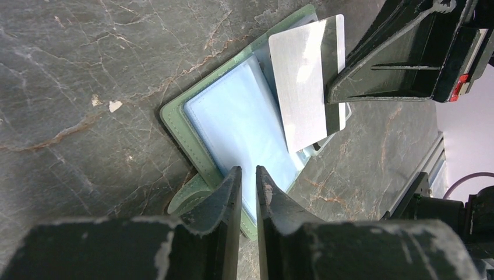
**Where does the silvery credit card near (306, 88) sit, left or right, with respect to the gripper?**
Should be right.

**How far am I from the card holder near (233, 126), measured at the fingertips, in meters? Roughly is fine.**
I'd put it at 0.03 meters.

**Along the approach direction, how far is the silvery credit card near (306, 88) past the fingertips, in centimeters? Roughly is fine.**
That'd be 6 centimeters.

